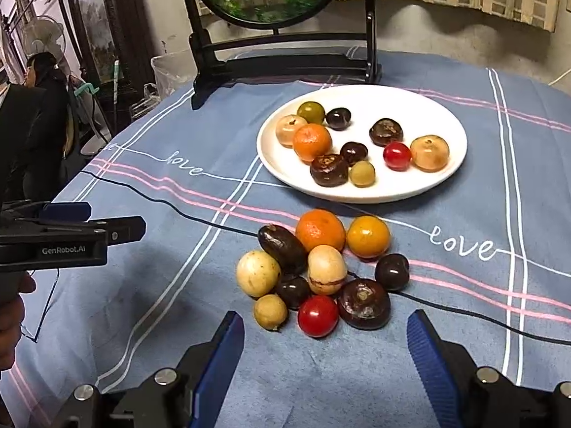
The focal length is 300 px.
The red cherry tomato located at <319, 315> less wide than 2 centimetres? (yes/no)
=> no
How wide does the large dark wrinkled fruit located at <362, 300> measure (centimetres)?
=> 4.1 centimetres
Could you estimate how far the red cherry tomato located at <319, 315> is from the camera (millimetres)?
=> 219 millimetres
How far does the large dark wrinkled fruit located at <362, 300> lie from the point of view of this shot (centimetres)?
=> 22.8 centimetres
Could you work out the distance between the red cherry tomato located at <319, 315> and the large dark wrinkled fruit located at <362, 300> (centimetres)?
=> 3.6 centimetres
